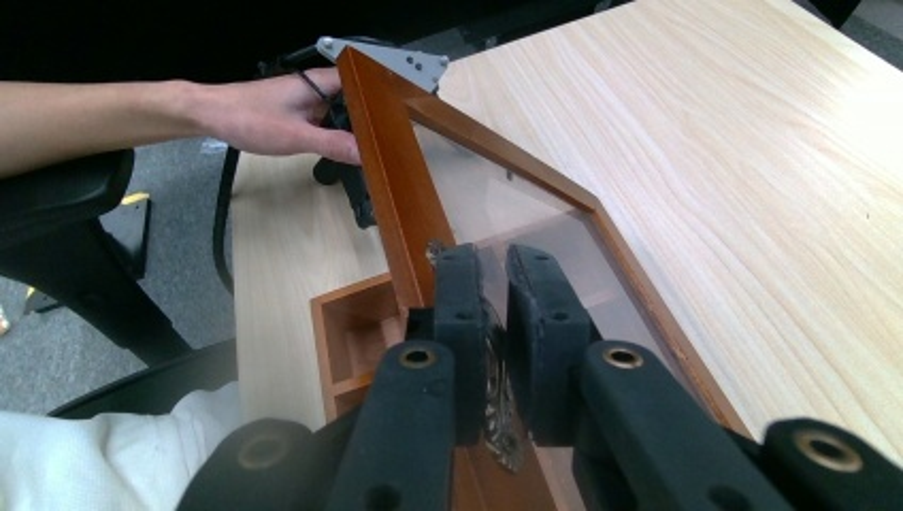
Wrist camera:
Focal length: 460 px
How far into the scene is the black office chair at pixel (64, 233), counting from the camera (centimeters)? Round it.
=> 38
